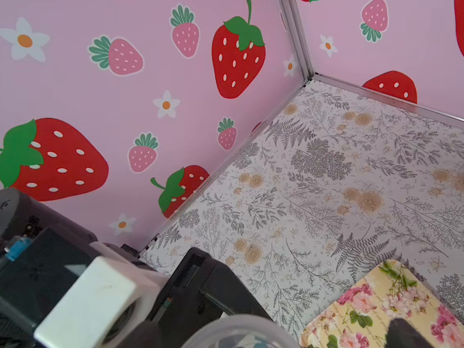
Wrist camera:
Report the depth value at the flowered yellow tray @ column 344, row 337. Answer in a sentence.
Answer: The depth at the flowered yellow tray is 45 cm.
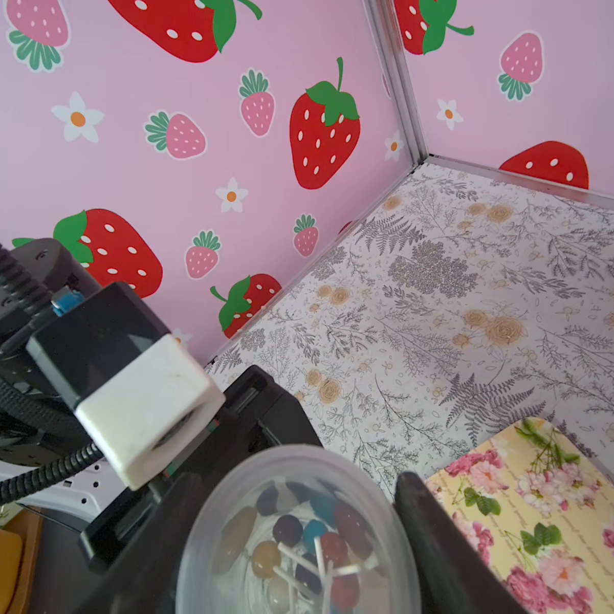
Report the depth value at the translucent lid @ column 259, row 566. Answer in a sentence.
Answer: The depth at the translucent lid is 8 cm.
